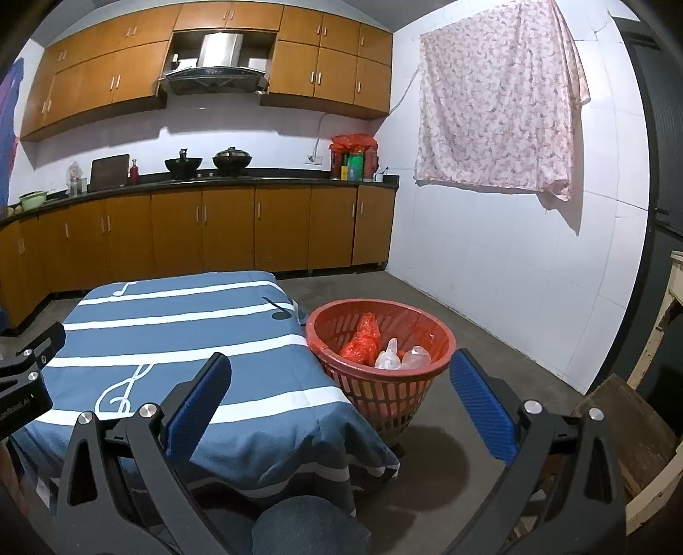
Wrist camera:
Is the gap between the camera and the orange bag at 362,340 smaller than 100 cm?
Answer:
Yep.
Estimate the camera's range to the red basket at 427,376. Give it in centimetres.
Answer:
About 36.7 cm.
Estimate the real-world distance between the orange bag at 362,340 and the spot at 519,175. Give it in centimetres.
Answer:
About 128.5 cm.
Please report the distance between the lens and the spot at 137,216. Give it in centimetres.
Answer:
About 137.7 cm.
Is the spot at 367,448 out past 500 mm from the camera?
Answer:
Nope.
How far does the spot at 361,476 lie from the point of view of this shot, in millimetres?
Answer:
About 366 mm.
